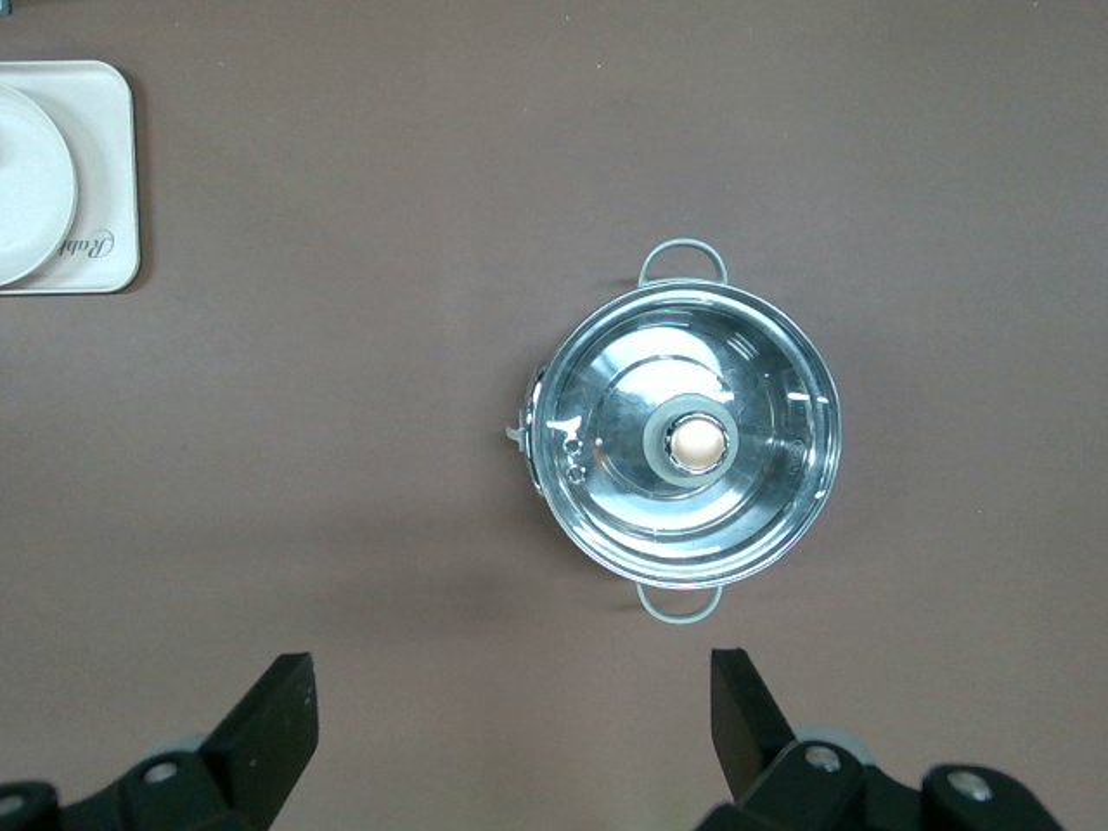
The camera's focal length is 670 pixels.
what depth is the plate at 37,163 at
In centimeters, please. 64.8 cm
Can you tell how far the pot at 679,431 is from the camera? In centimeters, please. 47.5 cm
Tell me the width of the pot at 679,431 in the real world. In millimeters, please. 243 mm
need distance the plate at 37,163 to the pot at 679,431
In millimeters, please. 671 mm
